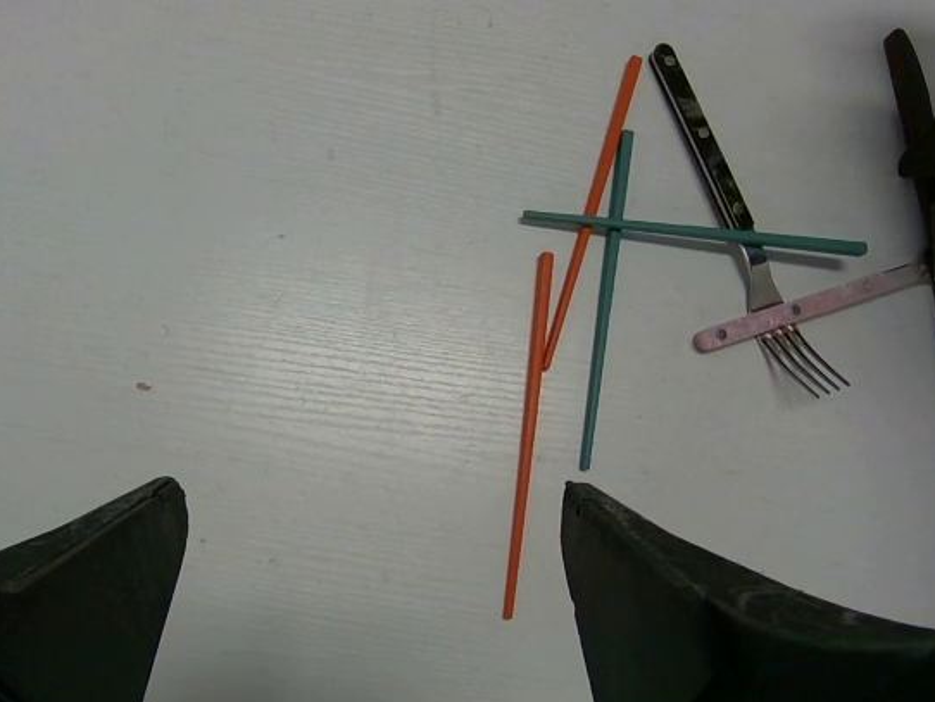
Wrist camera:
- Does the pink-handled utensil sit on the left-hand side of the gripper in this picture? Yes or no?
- No
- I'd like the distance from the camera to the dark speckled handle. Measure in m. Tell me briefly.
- Estimated at 0.367 meters.
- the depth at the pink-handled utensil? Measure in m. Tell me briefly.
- I'd estimate 0.366 meters.
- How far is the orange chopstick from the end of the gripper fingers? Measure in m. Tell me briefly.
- roughly 0.205 meters
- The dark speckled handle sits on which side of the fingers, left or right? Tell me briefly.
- Confirmed: right.
